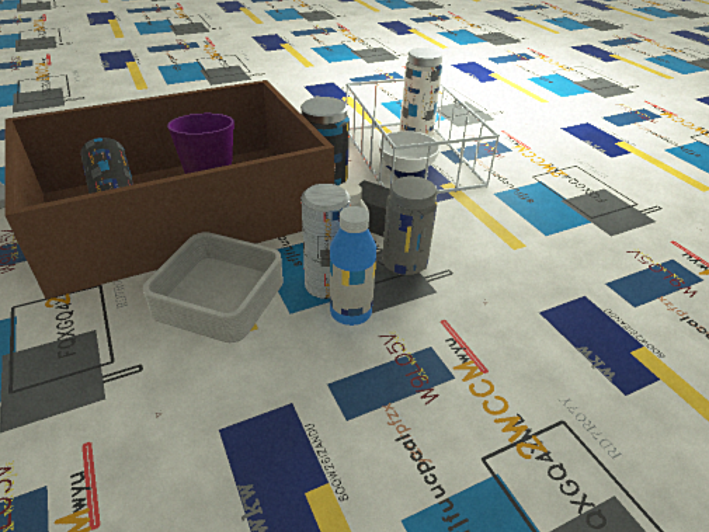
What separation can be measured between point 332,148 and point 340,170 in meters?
0.131

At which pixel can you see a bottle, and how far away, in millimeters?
(353, 268), 541 millimeters

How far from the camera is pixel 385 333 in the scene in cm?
58.8

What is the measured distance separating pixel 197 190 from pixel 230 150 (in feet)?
0.419

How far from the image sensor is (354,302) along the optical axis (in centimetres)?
57.3

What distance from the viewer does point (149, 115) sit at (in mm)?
790

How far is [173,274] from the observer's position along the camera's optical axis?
0.621 metres

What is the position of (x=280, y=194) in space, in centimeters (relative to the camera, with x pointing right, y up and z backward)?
(-9.8, 9.4, -68.0)

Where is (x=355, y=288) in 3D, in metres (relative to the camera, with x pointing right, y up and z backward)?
(0.001, -0.024, -0.559)

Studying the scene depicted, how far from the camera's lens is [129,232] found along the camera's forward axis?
2.010 feet

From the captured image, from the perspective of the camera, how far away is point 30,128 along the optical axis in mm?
726

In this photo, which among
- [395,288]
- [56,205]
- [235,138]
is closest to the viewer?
[56,205]

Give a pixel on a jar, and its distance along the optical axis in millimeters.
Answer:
(421,90), 886 millimeters

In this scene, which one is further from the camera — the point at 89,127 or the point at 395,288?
the point at 89,127

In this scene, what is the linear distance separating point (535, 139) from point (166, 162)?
0.666 metres

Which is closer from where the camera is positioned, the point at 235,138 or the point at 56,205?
the point at 56,205

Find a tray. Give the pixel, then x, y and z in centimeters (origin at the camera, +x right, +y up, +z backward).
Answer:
(215, 285), at (-17.2, -2.4, -63.7)

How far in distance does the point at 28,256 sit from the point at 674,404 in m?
0.706

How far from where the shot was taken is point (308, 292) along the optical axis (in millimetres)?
636

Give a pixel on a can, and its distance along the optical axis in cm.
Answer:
(320, 233), 56.2 cm

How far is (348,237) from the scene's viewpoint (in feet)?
1.736
